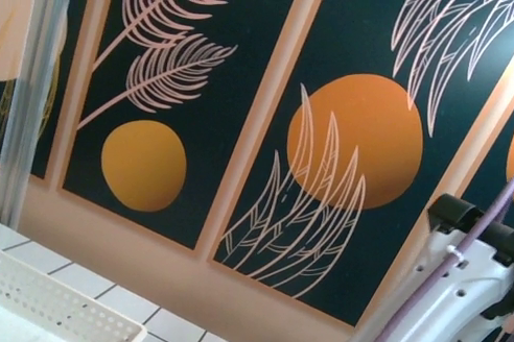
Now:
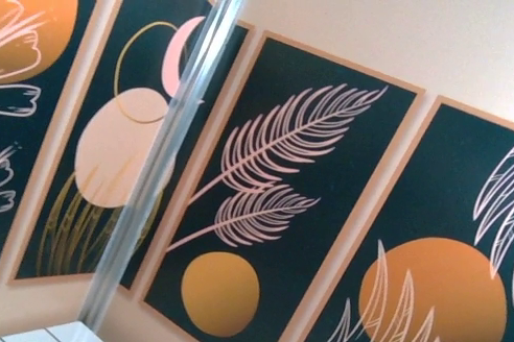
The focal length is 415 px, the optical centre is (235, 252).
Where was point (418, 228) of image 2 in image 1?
[339, 66]
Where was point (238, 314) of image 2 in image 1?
[167, 185]
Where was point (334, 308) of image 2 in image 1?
[264, 162]
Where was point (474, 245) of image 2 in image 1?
[393, 77]
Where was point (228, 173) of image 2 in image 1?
[132, 27]
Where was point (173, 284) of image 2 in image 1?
[92, 164]
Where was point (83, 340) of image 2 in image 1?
[2, 237]
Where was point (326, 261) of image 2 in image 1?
[250, 114]
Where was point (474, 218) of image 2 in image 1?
[392, 48]
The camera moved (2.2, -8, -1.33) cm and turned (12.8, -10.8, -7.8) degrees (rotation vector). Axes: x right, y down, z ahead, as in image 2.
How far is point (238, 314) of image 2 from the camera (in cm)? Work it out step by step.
Match in image 1: (167, 185)
Lens distortion: small
Corrected for the turn = (167, 185) rotated by (-12.8, 10.8, 7.8) degrees = (249, 275)
Disparity in y = 275 - 314 = -39 px
Pixels from centre = 275 - 252 = 23 px
Depth = (focal length * move down - pixels from centre * move ahead) / disparity = (415 * (-8) - 23 * (-1.33)) / (-39) = (-3320 - (-30.59)) / (-39) = -3289.41 / (-39) = 84.3 cm
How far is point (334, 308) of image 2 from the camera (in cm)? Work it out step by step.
Match in image 1: (264, 162)
Lens distortion: small
Corrected for the turn = (264, 162) rotated by (-12.8, 10.8, 7.8) degrees = (349, 265)
Disparity in y = 265 - 308 = -43 px
Pixels from centre = 265 - 252 = 13 px
Depth = (focal length * move down - pixels from centre * move ahead) / disparity = (415 * (-8) - 13 * (-1.33)) / (-43) = (-3320 - (-17.29)) / (-43) = -3302.71 / (-43) = 76.8 cm
